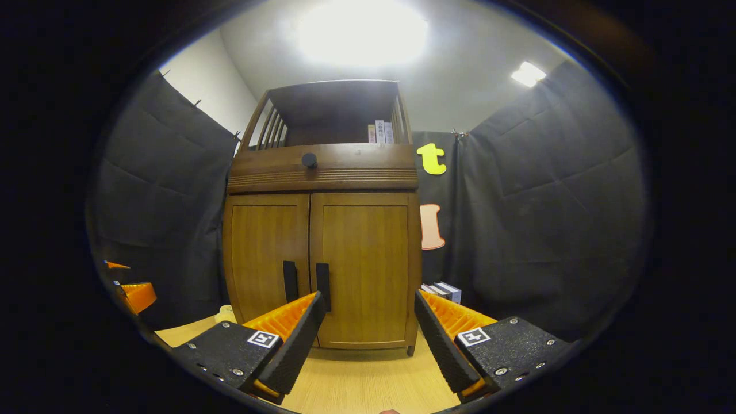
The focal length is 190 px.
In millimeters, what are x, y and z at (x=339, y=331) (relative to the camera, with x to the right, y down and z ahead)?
(-80, 368, 395)

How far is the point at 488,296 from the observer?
633mm

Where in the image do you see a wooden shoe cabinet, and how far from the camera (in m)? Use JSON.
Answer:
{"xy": [322, 264], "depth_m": 0.406}

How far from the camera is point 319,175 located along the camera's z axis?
1.479ft

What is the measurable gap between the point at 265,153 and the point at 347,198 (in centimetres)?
29.4

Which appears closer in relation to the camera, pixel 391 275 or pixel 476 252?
pixel 391 275

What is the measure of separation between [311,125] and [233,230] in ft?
2.344

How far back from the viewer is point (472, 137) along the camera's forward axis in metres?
0.970

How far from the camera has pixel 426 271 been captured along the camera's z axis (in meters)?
1.042

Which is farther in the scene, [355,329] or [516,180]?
[516,180]

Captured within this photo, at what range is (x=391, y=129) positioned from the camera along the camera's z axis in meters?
0.715

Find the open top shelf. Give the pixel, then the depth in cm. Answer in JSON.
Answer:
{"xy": [380, 132], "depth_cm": 71.0}

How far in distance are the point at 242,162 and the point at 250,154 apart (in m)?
0.036

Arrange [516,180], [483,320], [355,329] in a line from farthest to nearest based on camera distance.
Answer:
[516,180], [355,329], [483,320]

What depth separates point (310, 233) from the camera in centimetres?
43.0

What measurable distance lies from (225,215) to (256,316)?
13.69 inches

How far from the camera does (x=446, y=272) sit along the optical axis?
974mm

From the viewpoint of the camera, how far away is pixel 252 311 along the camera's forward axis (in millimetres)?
381

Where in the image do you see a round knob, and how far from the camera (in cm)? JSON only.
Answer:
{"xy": [309, 160], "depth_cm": 42.3}

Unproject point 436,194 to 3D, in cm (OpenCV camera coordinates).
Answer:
(42.9, -12.2, 111.0)
